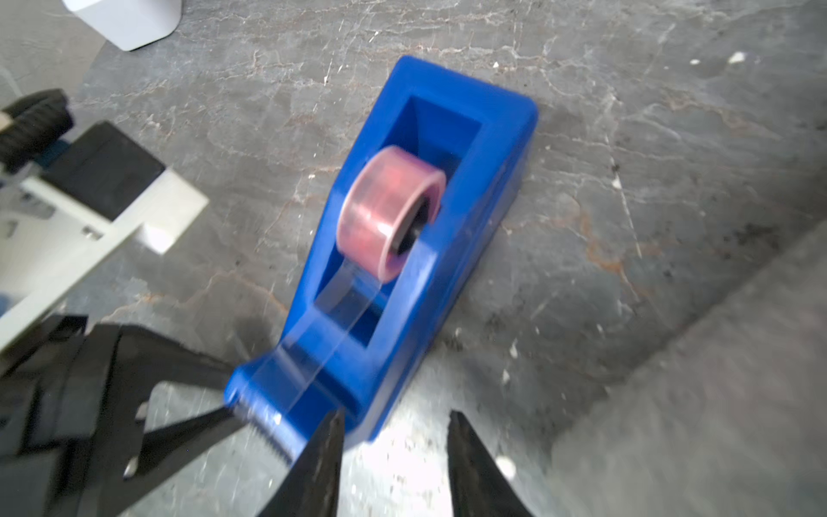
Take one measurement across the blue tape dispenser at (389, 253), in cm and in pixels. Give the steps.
Real size ≈ 14.1 cm
Endpoints: (284, 454), (481, 81)
Size in pixels = √((481 − 284)² + (454 − 81)²) = 422 px
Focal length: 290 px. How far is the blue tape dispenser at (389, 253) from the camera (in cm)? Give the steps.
Distance = focal length × real size / size in pixels = 290 × 14.1 / 422 = 9.7 cm
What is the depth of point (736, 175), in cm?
13.3
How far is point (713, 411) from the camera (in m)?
0.09
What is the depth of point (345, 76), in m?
0.20
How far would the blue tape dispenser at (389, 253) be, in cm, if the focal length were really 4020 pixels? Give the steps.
Distance = focal length × real size / size in pixels = 4020 × 14.1 / 422 = 134.3 cm
